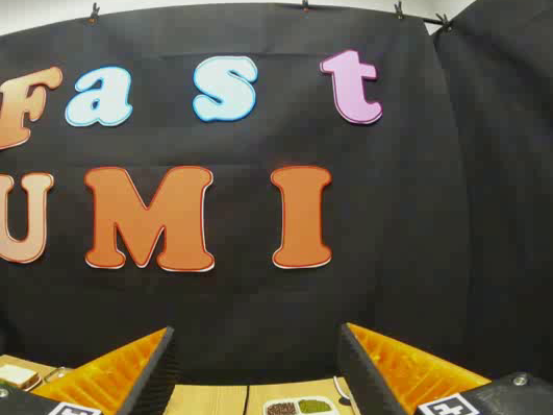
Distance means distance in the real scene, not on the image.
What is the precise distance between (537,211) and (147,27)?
1361 mm

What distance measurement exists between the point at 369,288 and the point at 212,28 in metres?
1.027

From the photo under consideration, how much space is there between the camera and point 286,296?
86.8cm

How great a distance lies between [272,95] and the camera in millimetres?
916

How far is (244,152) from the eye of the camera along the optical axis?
886mm

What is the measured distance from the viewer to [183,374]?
0.816 meters

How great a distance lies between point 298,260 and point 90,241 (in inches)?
22.66

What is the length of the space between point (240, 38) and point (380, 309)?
1030 mm

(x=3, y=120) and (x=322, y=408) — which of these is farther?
(x=3, y=120)

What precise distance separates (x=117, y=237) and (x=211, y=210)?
277mm

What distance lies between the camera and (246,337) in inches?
33.33

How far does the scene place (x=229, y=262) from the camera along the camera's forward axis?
0.859m

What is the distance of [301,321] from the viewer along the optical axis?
86.6cm

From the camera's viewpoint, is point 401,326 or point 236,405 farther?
point 401,326

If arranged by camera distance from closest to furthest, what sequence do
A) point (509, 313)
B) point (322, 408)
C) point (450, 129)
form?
point (322, 408) < point (509, 313) < point (450, 129)

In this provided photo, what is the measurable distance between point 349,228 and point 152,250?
0.534 m

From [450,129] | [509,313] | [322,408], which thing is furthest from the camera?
[450,129]

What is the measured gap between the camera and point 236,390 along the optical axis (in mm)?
728

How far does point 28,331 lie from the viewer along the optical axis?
771 millimetres

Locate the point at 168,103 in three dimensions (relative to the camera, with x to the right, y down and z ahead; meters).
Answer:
(-0.308, -0.335, 0.877)

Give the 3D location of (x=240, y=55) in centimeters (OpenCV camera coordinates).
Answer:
(-10.6, -52.6, 92.3)

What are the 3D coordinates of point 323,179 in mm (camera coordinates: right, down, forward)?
(129, -84, 905)
